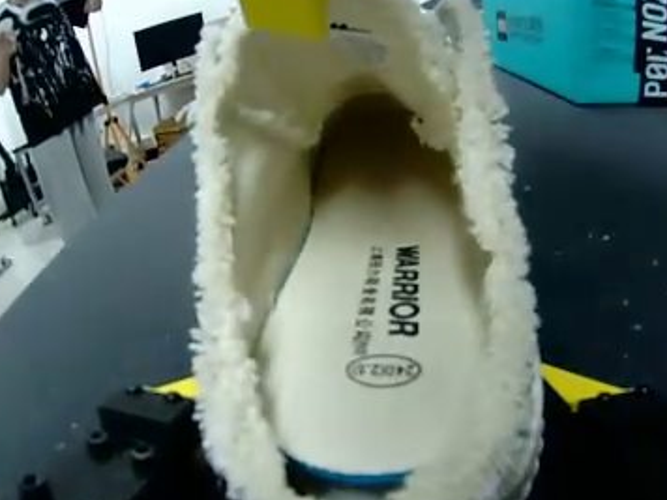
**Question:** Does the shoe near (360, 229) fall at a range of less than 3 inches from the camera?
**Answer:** Nope

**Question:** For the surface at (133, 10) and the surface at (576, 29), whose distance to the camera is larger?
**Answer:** The surface at (133, 10).

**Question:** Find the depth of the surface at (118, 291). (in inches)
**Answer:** It's 7.6 inches away.

